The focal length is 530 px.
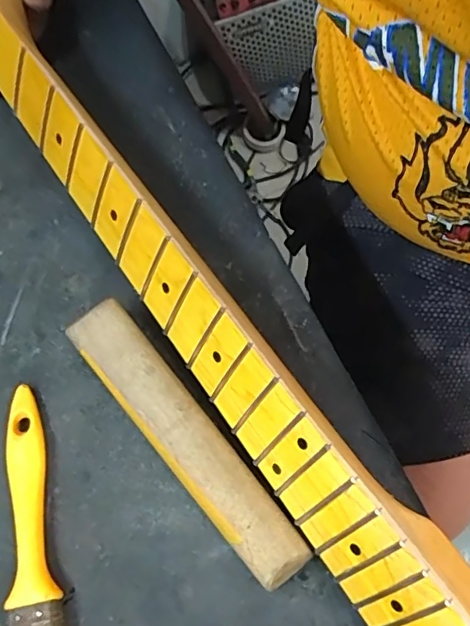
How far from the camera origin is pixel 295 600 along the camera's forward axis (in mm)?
259

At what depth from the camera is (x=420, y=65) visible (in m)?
0.333

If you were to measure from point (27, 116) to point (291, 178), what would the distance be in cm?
94.9

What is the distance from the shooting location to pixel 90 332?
30.5 centimetres

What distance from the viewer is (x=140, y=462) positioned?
302 millimetres

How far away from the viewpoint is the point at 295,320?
1.043 feet

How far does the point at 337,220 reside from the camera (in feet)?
1.629

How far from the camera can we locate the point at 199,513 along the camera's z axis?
285 mm

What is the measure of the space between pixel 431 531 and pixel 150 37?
376mm

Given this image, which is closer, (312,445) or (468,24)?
(312,445)

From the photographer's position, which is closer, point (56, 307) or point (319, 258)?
point (56, 307)

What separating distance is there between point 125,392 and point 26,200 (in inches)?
6.57

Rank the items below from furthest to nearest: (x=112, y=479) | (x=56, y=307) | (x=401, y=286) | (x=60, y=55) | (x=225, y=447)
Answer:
(x=401, y=286)
(x=60, y=55)
(x=56, y=307)
(x=112, y=479)
(x=225, y=447)

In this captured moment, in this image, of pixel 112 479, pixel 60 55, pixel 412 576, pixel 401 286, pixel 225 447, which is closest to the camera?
pixel 412 576

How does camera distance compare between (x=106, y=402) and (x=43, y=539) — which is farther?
(x=106, y=402)

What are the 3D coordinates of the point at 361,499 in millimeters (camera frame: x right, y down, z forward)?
(56, 83, 222)

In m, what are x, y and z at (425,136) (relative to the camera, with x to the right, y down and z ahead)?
(0.133, -0.121, 0.376)

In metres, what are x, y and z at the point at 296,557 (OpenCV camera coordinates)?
(0.030, 0.121, 0.248)

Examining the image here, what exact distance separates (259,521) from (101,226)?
188mm

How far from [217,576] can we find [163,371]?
0.370 feet

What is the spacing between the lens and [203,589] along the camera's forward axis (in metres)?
0.269

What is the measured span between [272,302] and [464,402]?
228 millimetres

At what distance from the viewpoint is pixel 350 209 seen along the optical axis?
1.624 ft
